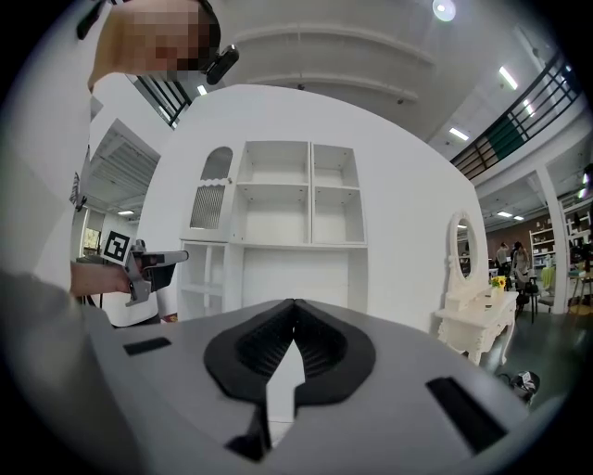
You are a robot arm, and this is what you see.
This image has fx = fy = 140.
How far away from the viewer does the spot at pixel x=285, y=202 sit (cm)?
95

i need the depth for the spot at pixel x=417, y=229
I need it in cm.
91

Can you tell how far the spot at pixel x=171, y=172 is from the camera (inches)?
40

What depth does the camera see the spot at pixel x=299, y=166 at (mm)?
1016

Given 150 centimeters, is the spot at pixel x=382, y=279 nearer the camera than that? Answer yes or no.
Yes

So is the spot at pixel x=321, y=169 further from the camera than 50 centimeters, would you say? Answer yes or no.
Yes

